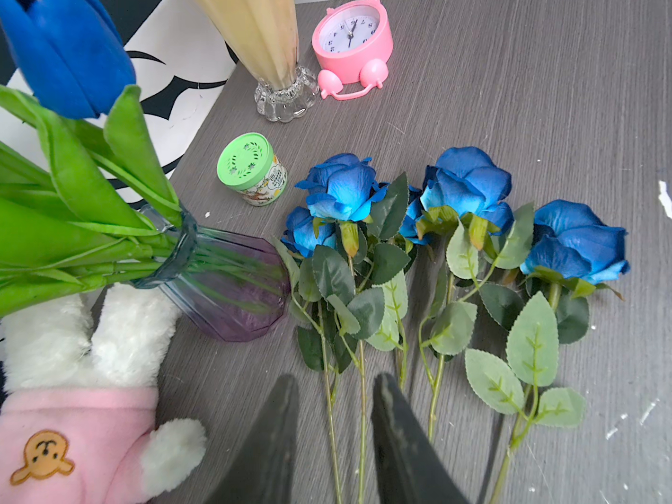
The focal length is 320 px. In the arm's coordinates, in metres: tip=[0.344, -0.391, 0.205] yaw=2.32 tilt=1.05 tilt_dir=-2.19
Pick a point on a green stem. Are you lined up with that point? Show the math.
Green stem: pixel (436, 390)
Spot straight below the gripper: (414, 409)
Offset right in the image ≈ 0.020 m
Offset up in the image ≈ 0.009 m
Image right, in the arm's axes = (cos(yaw), sin(yaw)) = (cos(2.32), sin(2.32)) = (-0.681, 0.732)
Image up, in the arm's axes = (-sin(yaw), cos(yaw)) = (-0.732, -0.681)
Move = offset right · image right + offset up · image up = 0.020 · (-0.681, 0.732) + 0.009 · (-0.732, -0.681) = (-0.020, 0.009) m
Target = tip + move = (0.344, -0.391) + (-0.020, 0.009) = (0.324, -0.382) m
Length of the move = √((-0.020)² + 0.009²) = 0.022 m
Lined up (within 0.02 m)? 0.022 ≥ 0.02, so no
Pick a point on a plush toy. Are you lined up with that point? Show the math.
Plush toy: pixel (73, 447)
Spot straight below the gripper: (414, 409)
Offset right in the image ≈ -0.254 m
Offset up in the image ≈ -0.022 m
Image right, in the arm's axes = (cos(yaw), sin(yaw)) = (cos(2.32), sin(2.32)) = (-0.681, 0.732)
Image up, in the arm's axes = (-sin(yaw), cos(yaw)) = (-0.732, -0.681)
Move = offset right · image right + offset up · image up = -0.254 · (-0.681, 0.732) + (-0.022) · (-0.732, -0.681) = (0.189, -0.171) m
Target = tip + move = (0.344, -0.391) + (0.189, -0.171) = (0.533, -0.562) m
Length of the move = √(0.189² + (-0.171)²) = 0.255 m
Lined up (within 0.02 m)? 0.255 ≥ 0.02, so no
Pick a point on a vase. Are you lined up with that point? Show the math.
Vase: pixel (221, 276)
Spot straight below the gripper: (414, 409)
Offset right in the image ≈ -0.118 m
Offset up in the image ≈ 0.081 m
Image right, in the arm's axes = (cos(yaw), sin(yaw)) = (cos(2.32), sin(2.32)) = (-0.681, 0.732)
Image up, in the arm's axes = (-sin(yaw), cos(yaw)) = (-0.732, -0.681)
Move = offset right · image right + offset up · image up = -0.118 · (-0.681, 0.732) + 0.081 · (-0.732, -0.681) = (0.021, -0.142) m
Target = tip + move = (0.344, -0.391) + (0.021, -0.142) = (0.365, -0.533) m
Length of the move = √(0.021² + (-0.142)²) = 0.144 m
Lined up (within 0.02 m)? 0.144 ≥ 0.02, so no
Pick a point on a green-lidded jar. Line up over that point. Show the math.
Green-lidded jar: pixel (250, 169)
Spot straight below the gripper: (414, 409)
Offset right in the image ≈ -0.141 m
Offset up in the image ≈ 0.217 m
Image right, in the arm's axes = (cos(yaw), sin(yaw)) = (cos(2.32), sin(2.32)) = (-0.681, 0.732)
Image up, in the arm's axes = (-sin(yaw), cos(yaw)) = (-0.732, -0.681)
Move = offset right · image right + offset up · image up = -0.141 · (-0.681, 0.732) + 0.217 · (-0.732, -0.681) = (-0.063, -0.251) m
Target = tip + move = (0.344, -0.391) + (-0.063, -0.251) = (0.281, -0.642) m
Length of the move = √((-0.063)² + (-0.251)²) = 0.259 m
Lined up to begin with (within 0.02 m)? 0.259 ≥ 0.02, so no
